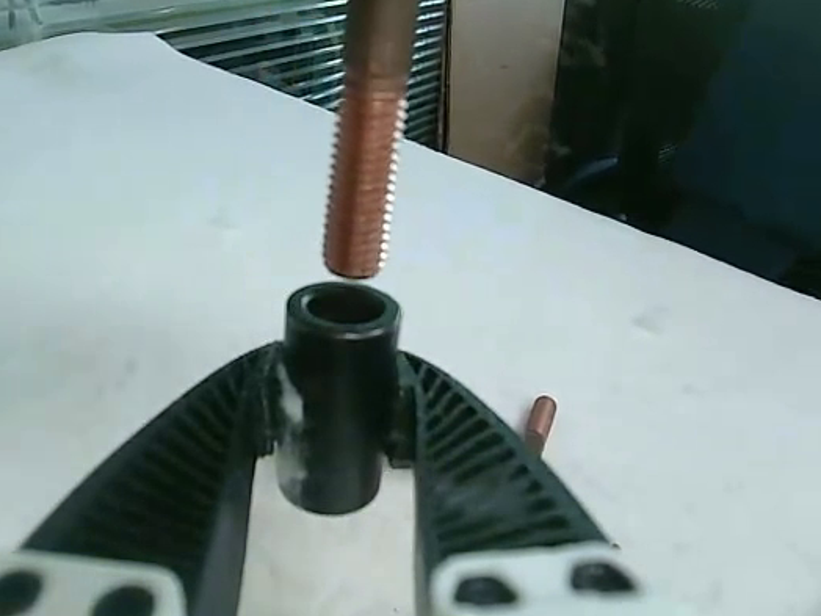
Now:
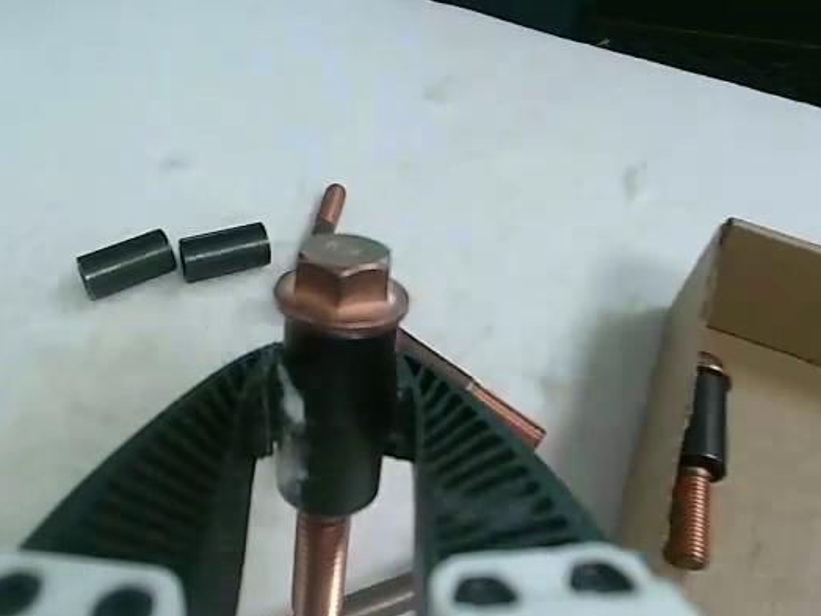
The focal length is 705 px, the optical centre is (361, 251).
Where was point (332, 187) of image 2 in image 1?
[542, 399]
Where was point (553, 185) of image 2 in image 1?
[781, 442]
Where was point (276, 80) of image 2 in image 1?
[484, 285]
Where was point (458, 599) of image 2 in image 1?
on the gripper
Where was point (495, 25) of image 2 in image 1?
[707, 263]
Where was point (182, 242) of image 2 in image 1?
hidden
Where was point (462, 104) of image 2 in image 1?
[675, 337]
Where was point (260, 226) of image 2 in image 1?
hidden
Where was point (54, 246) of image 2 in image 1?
hidden
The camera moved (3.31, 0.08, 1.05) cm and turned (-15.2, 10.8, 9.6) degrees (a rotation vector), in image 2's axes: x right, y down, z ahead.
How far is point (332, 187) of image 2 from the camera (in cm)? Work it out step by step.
In image 1: (542, 399)
Lens distortion: small
Without the rotation = (542, 399) rotated by (15.2, -10.8, -9.6) degrees = (409, 189)
Disparity in x = 409 − 332 = 77 px
Pixels from centre = 409 − 361 = 48 px
Depth = (focal length × move right − pixels from centre × move ahead) / disparity = (705 × 3.31 − 48 × 1.05) / 77 = (2333.55 − 50.4) / 77 = 2283.15 / 77 = 29.7 cm
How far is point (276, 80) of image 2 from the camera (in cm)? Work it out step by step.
In image 1: (484, 285)
Lens distortion: small
Without the rotation = (484, 285) rotated by (15.2, -10.8, -9.6) degrees = (339, 87)
Disparity in x = 339 − 276 = 63 px
Pixels from centre = 339 − 361 = -22 px
Depth = (focal length × move right − pixels from centre × move ahead) / disparity = (705 × 3.31 − (-22) × 1.05) / 63 = (2333.55 − (-23.1)) / 63 = 2356.65 / 63 = 37.4 cm
